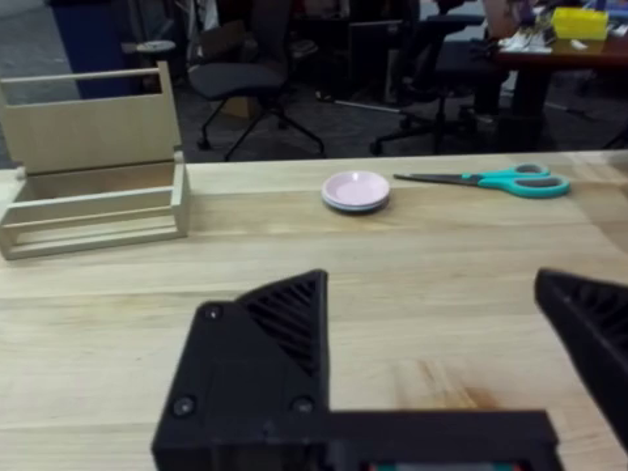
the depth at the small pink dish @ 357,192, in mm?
In this image, the depth of the small pink dish @ 357,192 is roughly 569 millimetres.
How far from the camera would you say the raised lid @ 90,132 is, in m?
From the lens, the raised lid @ 90,132 is about 0.562 metres away.
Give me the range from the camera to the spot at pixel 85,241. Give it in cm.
Seen from the camera, the spot at pixel 85,241 lies at a depth of 50.2 centimetres.
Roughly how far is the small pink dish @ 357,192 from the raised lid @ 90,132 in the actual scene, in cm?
The 3D distance between the small pink dish @ 357,192 and the raised lid @ 90,132 comes to 31.9 centimetres.
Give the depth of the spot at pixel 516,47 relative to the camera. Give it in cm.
From where the picture was taken, the spot at pixel 516,47 is about 149.1 centimetres away.
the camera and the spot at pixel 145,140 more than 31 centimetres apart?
yep
